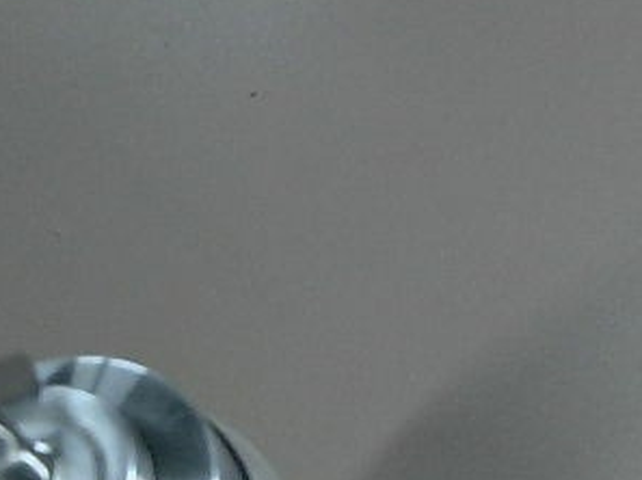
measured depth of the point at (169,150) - 16in
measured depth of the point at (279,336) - 13in
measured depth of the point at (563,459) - 12in
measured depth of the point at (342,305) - 14in
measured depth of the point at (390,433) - 12in
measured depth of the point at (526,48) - 15in
